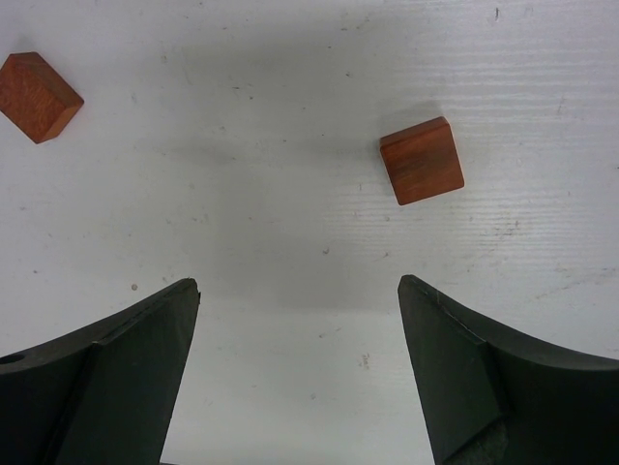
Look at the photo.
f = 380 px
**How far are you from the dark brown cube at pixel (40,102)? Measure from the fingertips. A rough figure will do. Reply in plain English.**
About 148 millimetres from the dark brown cube at pixel (40,102).

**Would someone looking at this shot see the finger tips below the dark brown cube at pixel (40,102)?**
Yes.

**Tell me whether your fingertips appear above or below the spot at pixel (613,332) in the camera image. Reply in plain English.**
In the camera image, the fingertips are above the spot at pixel (613,332).

